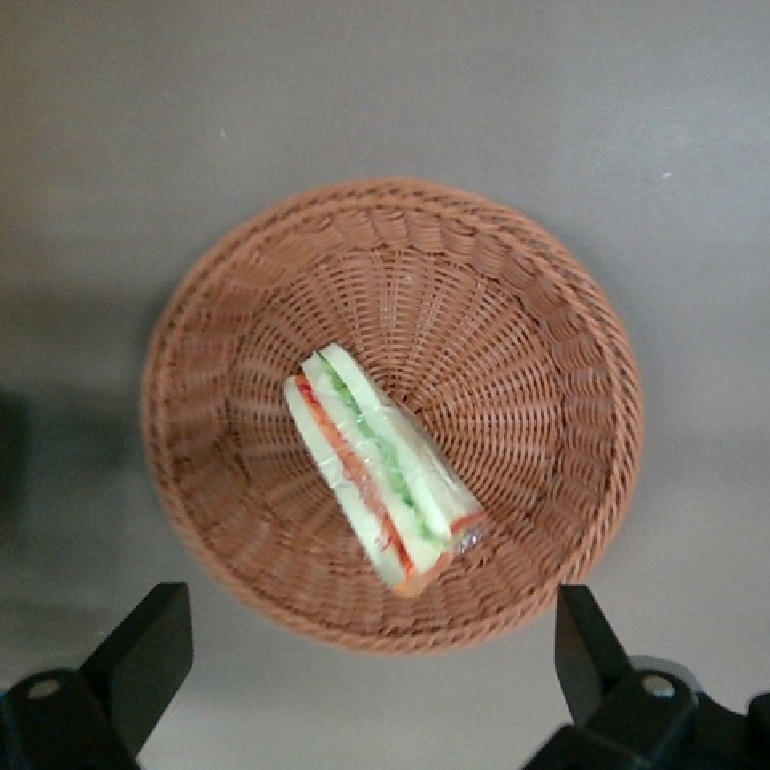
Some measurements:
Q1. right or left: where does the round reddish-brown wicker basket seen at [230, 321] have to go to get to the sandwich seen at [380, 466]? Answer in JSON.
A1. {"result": "right"}

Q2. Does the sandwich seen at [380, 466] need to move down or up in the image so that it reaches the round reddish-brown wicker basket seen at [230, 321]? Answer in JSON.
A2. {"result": "up"}

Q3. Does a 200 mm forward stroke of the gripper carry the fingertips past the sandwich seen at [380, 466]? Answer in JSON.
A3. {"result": true}

